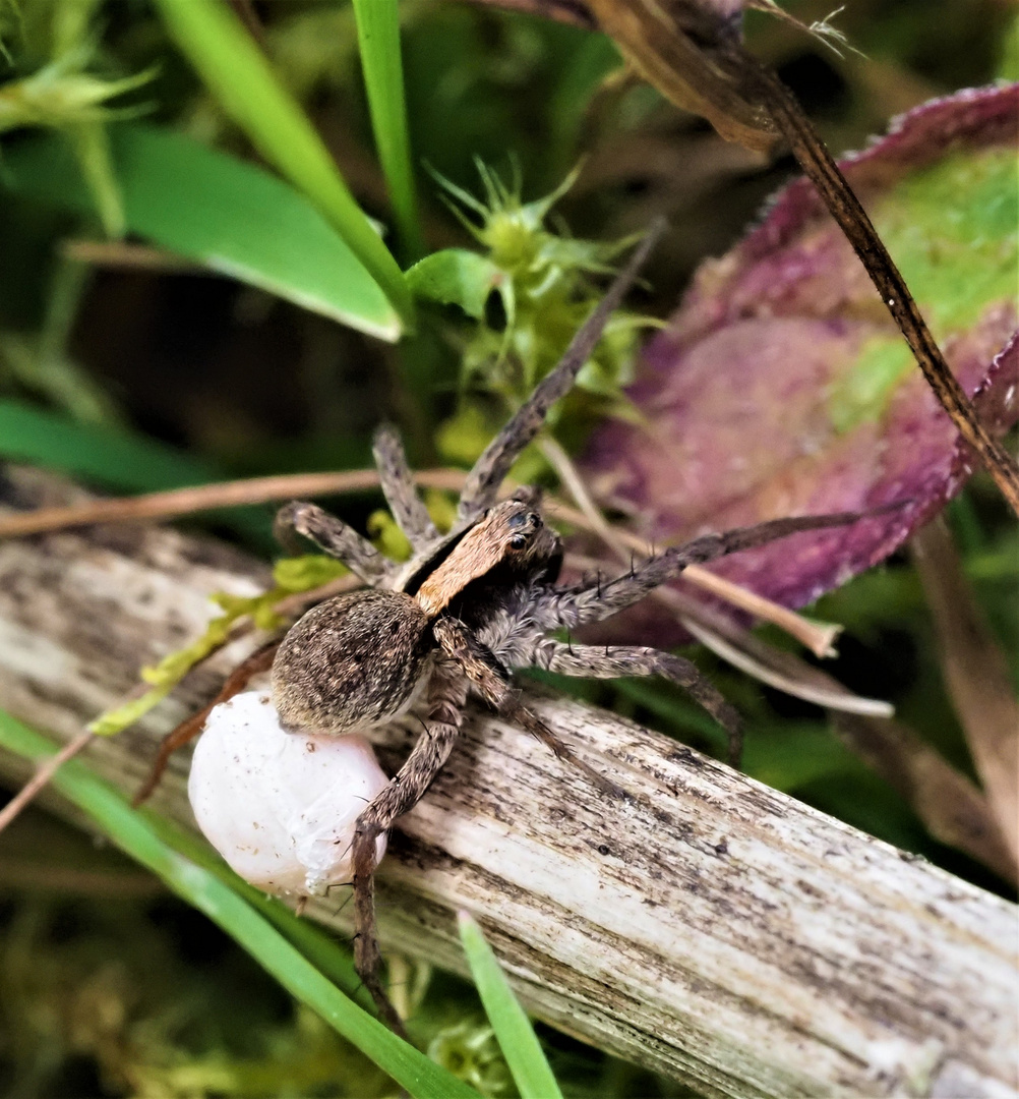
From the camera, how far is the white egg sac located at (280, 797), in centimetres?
Its depth is about 3.1 centimetres.

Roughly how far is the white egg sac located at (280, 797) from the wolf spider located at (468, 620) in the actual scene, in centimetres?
~0.7 centimetres

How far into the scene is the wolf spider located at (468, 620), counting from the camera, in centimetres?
It's 3.6 centimetres away.

